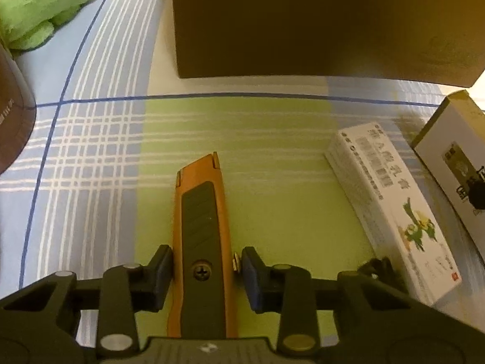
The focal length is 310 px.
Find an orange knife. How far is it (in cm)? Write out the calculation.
Position in the image: (201, 241)
Endpoints: (173, 248), (230, 245)
Apparent span = √((230 - 173)² + (248 - 245)²) = 57 px
Actual span ≈ 2.8 cm
Depth = focal length × actual span / apparent span = 310 × 2.8 / 57 = 15.2 cm
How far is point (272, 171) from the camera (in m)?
0.203
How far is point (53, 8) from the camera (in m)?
0.239
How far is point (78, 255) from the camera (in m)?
0.171
